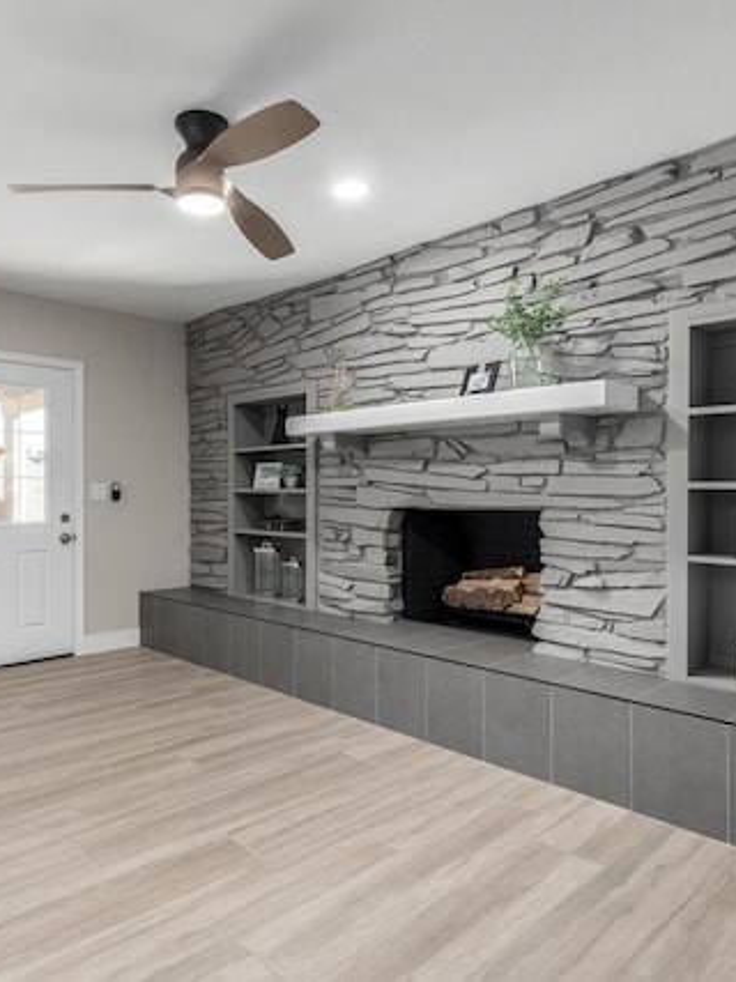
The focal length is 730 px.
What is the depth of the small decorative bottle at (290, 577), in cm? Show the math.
Edge pixels: (292, 556), (290, 601)
Physical size ≈ 30.5 cm
Apparent size = √((292 − 290)² + (601 − 556)²) = 45 px
Depth = focal length × physical size / apparent size = 730 × 30.5 / 45 = 494.8 cm
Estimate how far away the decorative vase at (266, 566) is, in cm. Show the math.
Edge pixels: (266, 542), (267, 597)
Physical size ≈ 39.5 cm
Apparent size = √((267 − 266)² + (597 − 542)²) = 55 px
Depth = focal length × physical size / apparent size = 730 × 39.5 / 55 = 524.3 cm
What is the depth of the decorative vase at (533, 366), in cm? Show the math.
Edge pixels: (508, 366), (557, 366)
Physical size ≈ 21.7 cm
Apparent size = 557 − 508 = 49 px
Depth = focal length × physical size / apparent size = 730 × 21.7 / 49 = 323.3 cm
